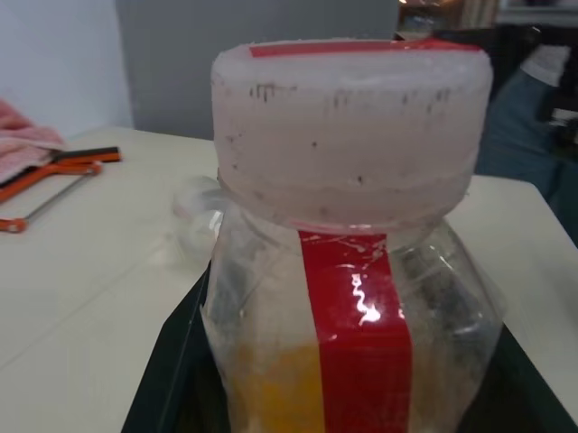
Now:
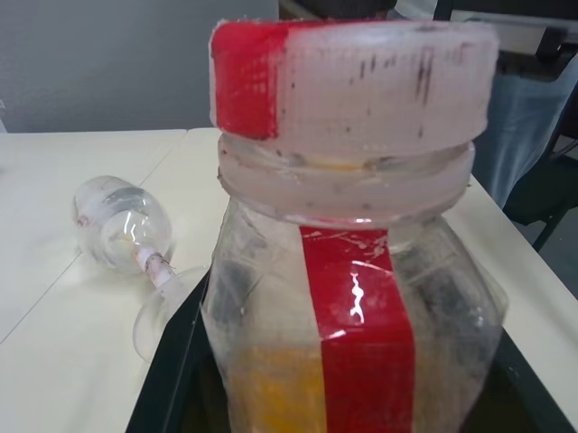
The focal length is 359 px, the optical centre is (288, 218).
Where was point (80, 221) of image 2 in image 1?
[176, 212]
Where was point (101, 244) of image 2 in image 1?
[188, 234]
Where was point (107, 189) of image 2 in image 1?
[203, 188]
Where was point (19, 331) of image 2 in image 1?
[108, 293]
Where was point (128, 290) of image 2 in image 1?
hidden
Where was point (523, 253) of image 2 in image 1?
out of view
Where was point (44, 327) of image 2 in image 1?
[127, 295]
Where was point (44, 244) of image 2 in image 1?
[141, 225]
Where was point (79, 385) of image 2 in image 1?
[144, 351]
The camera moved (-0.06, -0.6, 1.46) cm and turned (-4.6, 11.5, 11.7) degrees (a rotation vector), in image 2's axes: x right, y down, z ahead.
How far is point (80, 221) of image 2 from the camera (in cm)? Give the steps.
Match in image 1: (176, 212)
Lens distortion: small
With the camera's turn undone = (176, 212) rotated by (4.6, -11.5, -11.7) degrees = (89, 214)
Disparity in x = 89 − 80 = 9 px, too small to triangulate
Estimated depth ≈ 25.6 cm
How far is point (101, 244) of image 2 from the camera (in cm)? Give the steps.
Match in image 1: (188, 234)
Lens distortion: small
With the camera's turn undone = (188, 234) rotated by (4.6, -11.5, -11.7) degrees = (108, 235)
Disparity in y = 235 − 244 = -9 px, too small to triangulate
Estimated depth ≈ 25.1 cm
